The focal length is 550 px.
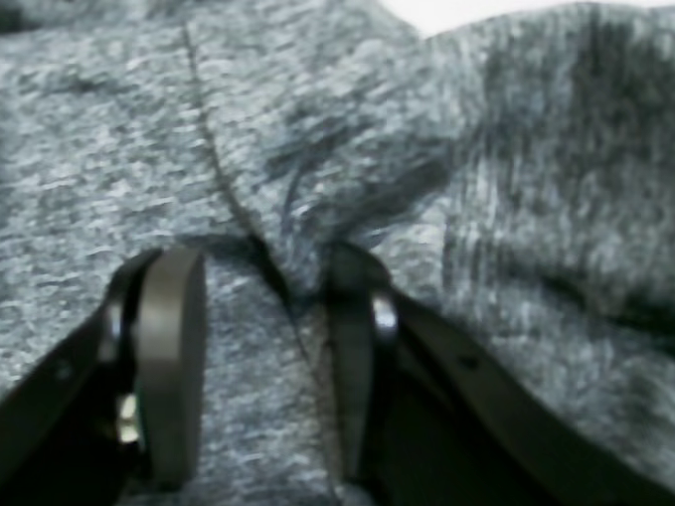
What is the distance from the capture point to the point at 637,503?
57 mm

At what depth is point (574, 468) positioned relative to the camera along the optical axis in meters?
0.062

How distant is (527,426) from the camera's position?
0.069 m

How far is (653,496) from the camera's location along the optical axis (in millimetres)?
59

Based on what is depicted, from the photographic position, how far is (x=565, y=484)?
0.059m

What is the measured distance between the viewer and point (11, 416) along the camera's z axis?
6.4cm

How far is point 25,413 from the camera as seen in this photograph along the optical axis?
0.065m

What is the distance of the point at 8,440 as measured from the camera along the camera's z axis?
0.197 ft
